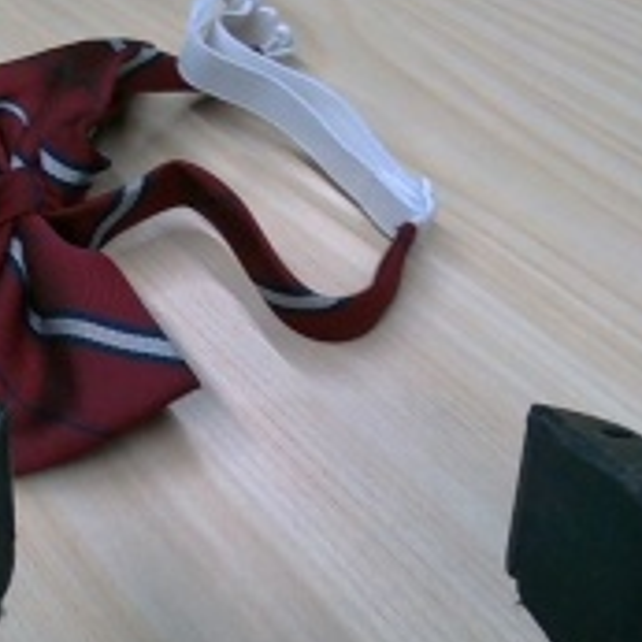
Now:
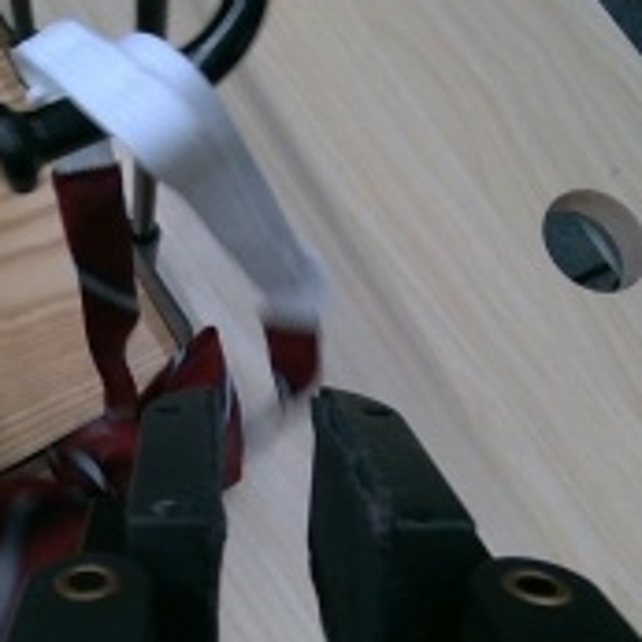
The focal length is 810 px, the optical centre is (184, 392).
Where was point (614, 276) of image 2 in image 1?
out of view
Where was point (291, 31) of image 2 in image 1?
out of view
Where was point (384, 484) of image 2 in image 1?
on the gripper
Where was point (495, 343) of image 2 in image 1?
out of view
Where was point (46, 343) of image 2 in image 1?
out of view
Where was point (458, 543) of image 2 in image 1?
on the gripper
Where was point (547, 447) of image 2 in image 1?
out of view
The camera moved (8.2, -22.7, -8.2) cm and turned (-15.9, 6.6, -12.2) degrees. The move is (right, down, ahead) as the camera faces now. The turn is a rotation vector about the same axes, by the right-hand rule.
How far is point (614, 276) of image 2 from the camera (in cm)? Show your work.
In image 1: out of view, so can't triangulate
Depth by eye ≈ 36.4 cm
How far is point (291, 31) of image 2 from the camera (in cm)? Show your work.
In image 1: out of view, so can't triangulate
Depth by eye ≈ 35.9 cm
